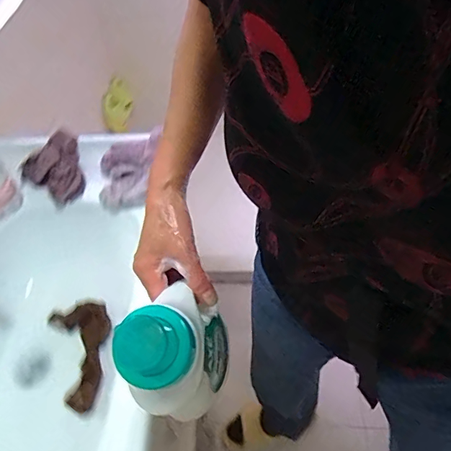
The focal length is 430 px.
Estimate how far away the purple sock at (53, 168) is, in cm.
83.6
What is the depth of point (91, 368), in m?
0.716
